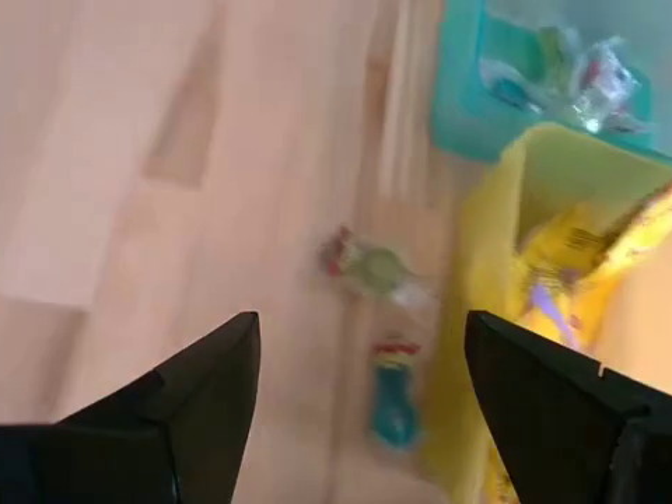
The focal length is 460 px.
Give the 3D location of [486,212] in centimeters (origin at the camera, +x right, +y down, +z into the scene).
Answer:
(7.6, -2.0, 23.1)

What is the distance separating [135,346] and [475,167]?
0.713ft

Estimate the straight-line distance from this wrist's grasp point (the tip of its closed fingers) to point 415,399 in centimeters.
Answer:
14.2

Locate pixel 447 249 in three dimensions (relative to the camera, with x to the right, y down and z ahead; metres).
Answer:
(0.064, -0.001, 0.265)

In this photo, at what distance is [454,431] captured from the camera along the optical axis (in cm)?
21.6

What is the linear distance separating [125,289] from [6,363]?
5.9cm

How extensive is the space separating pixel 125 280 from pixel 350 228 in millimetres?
120

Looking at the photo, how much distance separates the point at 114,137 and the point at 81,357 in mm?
111

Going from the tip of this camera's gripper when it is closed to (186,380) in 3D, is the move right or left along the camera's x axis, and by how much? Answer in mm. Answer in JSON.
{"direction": "left", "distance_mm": 31}

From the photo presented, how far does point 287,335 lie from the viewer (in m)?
0.233

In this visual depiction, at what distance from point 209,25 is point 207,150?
7.7 centimetres

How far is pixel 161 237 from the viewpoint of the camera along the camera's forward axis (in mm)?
228

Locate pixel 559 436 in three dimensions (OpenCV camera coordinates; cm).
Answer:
(3.5, 2.9, 7.1)

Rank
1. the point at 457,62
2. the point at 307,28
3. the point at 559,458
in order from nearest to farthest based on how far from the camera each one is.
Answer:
the point at 559,458 → the point at 457,62 → the point at 307,28

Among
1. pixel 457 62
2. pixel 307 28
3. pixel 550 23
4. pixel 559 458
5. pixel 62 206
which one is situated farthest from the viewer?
pixel 550 23

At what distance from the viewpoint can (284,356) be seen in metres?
0.230

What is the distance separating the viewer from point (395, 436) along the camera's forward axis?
0.751 ft

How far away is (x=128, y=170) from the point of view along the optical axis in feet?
0.755

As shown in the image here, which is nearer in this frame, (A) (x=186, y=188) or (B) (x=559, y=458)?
(B) (x=559, y=458)

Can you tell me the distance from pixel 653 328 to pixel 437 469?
17.4 centimetres

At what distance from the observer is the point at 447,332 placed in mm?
246

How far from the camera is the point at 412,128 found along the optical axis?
27.7 cm

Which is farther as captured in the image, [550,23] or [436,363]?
[550,23]

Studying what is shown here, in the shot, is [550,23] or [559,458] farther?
[550,23]

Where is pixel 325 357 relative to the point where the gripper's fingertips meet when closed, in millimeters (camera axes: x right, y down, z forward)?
(-14, 36, 125)

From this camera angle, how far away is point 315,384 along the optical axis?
231 mm

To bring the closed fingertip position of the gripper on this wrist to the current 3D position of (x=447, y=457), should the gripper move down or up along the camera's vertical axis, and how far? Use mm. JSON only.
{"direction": "down", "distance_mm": 80}
